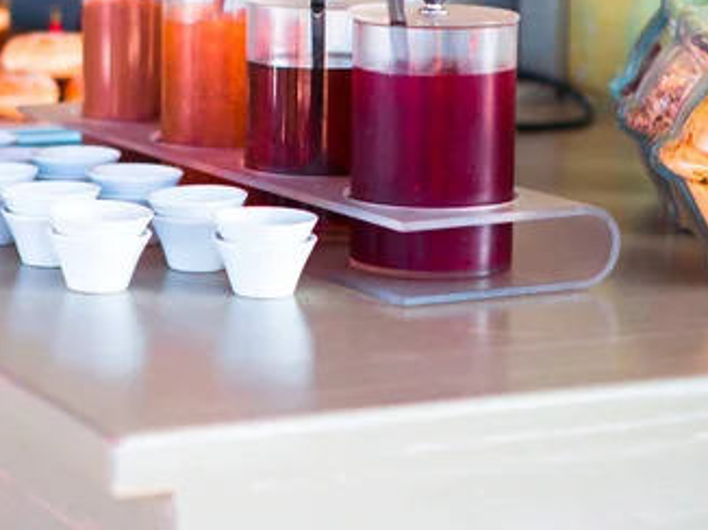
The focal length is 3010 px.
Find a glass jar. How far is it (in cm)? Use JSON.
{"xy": [435, 131], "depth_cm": 207.8}
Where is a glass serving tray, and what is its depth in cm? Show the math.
Position in the image: (535, 218)
Edge pixels: (31, 114), (609, 270)
Size in the image = sqrt((609 - 31)^2 + (270 - 114)^2) = 599 px
Real size: about 43.3 cm
Distance from the camera = focal length * real size / size in the image = 3010 * 43.3 / 599 = 217.6 cm
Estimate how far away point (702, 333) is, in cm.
202.4
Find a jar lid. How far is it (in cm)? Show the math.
Position in the image: (437, 9)
Edge pixels: (350, 9), (520, 16)
Size in the image = sqrt((520 - 350)^2 + (16 - 9)^2) = 170 px
Real size: about 11.9 cm
Distance from the camera = focal length * real size / size in the image = 3010 * 11.9 / 170 = 210.7 cm
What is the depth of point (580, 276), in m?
2.139
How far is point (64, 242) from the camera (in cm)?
208.6
